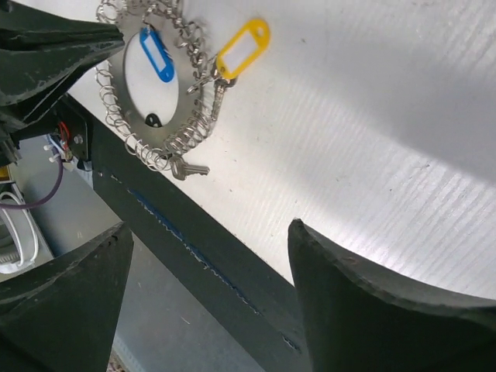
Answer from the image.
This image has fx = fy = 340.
Swiping the blue tag located at (150, 42) away from the gripper: left or right, from the camera's view?
A) left B) right
Answer:
A)
Suppose the picture is reflected across a vertical line. Would the blue tag located at (150, 42) then sit to the right or left of the yellow key located at (246, 46)?
A) right B) left
Answer:
A)
